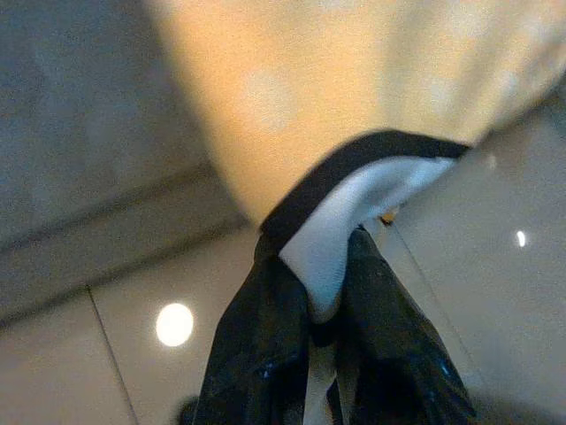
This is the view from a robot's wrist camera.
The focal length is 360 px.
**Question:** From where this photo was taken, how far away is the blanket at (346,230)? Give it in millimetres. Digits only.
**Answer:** 64

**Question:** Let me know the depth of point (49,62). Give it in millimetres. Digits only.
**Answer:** 188

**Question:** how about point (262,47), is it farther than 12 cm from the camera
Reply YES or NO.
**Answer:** NO

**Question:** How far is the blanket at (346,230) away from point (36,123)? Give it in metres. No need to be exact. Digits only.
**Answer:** 0.23

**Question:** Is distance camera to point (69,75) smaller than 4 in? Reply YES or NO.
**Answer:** NO

